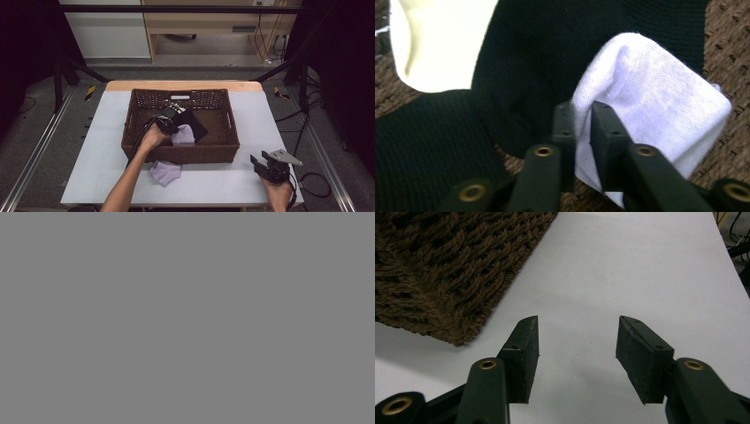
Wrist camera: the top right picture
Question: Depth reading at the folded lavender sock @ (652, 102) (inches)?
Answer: 4.5 inches

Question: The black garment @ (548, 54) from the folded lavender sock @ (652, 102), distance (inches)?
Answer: 2.5 inches

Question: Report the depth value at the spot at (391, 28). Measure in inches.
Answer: 4.7 inches

